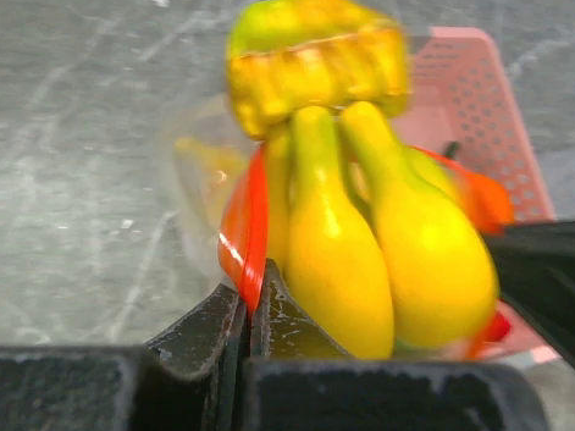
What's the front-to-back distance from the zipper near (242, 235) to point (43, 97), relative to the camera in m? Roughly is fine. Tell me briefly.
0.26m more distance.
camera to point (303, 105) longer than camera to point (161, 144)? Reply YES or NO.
NO
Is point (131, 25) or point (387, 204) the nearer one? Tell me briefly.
Pretty sure it's point (387, 204).
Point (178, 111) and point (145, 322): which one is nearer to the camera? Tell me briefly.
That would be point (145, 322).
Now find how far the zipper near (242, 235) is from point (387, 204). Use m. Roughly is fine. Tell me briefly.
Straight line: 0.04m.
